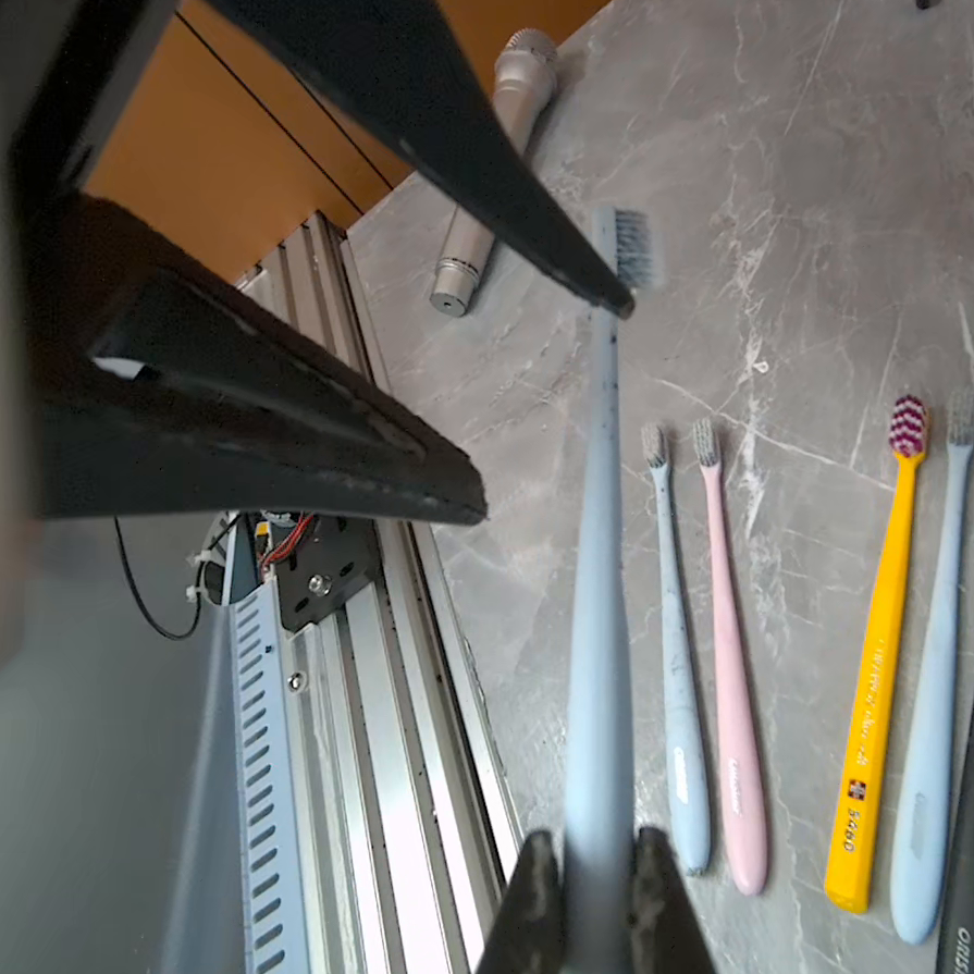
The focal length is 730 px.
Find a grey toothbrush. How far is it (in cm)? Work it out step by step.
Pixel: (679, 691)
Edges: (662, 429), (694, 873)
Apparent size = sqrt((694 - 662)^2 + (873 - 429)^2) = 445 px
Actual size: about 18.0 cm
Depth = focal length * actual size / apparent size = 730 * 18.0 / 445 = 29.5 cm
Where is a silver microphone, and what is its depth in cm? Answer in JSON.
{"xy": [527, 78], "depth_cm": 54.9}
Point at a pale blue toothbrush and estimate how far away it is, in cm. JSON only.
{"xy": [926, 781], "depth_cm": 24.4}
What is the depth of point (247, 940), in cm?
35.1
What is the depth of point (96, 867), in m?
0.423
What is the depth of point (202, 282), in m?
0.127
